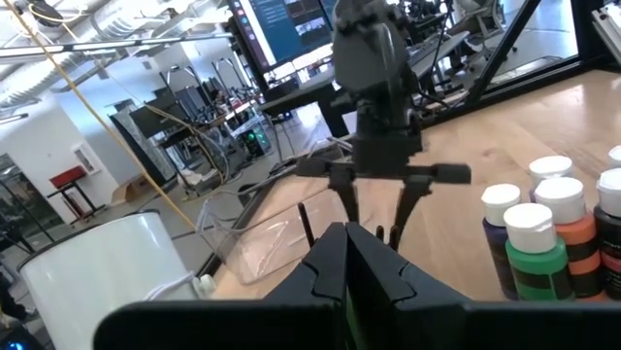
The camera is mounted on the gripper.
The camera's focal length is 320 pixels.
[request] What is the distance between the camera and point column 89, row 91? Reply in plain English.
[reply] Point column 89, row 91 appears at a camera distance of 4.50 meters.
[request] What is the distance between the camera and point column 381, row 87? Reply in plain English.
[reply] Point column 381, row 87 appears at a camera distance of 0.27 meters.
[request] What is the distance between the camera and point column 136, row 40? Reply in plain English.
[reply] Point column 136, row 40 appears at a camera distance of 4.48 meters.
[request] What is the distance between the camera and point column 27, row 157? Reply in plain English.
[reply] Point column 27, row 157 appears at a camera distance of 4.75 meters.
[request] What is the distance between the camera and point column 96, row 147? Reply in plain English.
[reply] Point column 96, row 147 appears at a camera distance of 5.00 meters.
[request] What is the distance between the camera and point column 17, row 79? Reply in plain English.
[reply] Point column 17, row 79 appears at a camera distance of 4.21 meters.
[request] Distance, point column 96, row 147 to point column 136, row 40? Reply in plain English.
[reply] The segment joining point column 96, row 147 and point column 136, row 40 has a length of 1.83 meters.
